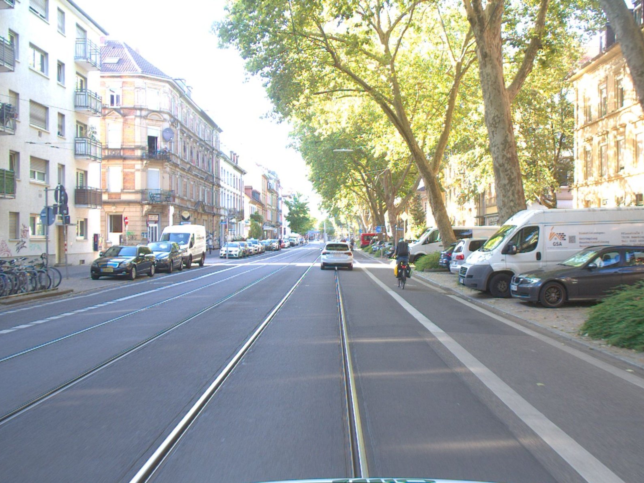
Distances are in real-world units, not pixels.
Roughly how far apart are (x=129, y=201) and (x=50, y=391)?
52.5 metres

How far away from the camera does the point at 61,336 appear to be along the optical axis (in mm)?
11023

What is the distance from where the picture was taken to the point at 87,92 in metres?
40.4

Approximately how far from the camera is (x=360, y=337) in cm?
1045

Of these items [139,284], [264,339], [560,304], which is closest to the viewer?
[264,339]

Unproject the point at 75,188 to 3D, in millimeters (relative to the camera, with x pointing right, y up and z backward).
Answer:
(-14284, 2953, -38407)

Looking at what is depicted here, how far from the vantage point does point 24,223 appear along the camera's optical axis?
106ft

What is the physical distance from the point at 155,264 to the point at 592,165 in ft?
93.5

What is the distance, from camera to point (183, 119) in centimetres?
6573

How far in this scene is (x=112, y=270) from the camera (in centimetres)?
2770

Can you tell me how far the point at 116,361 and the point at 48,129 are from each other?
2999cm

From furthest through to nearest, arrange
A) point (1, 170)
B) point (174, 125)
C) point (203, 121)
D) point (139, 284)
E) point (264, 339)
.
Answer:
point (203, 121)
point (174, 125)
point (1, 170)
point (139, 284)
point (264, 339)

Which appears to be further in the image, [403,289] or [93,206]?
[93,206]

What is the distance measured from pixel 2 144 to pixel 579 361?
2852 centimetres

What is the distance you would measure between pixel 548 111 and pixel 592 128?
617 centimetres

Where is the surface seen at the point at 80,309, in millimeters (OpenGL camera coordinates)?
(-5930, -1593, -16240)

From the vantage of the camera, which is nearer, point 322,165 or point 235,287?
point 235,287

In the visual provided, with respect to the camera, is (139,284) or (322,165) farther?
(322,165)

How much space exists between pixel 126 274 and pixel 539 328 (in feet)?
66.1

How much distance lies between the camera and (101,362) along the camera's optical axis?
27.9ft

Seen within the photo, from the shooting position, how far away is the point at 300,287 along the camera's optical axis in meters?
21.1

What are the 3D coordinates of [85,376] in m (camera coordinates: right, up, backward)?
(-2.74, -1.50, -7.67)

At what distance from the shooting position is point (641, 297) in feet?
33.3
